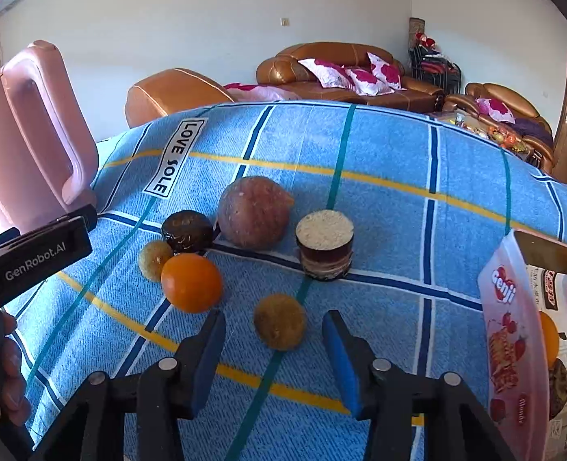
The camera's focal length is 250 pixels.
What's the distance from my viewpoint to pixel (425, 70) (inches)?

100.4 inches

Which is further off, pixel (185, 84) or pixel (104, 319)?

pixel (185, 84)

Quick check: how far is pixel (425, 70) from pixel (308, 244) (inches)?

152.3 inches

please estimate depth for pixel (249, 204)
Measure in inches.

5.7 inches

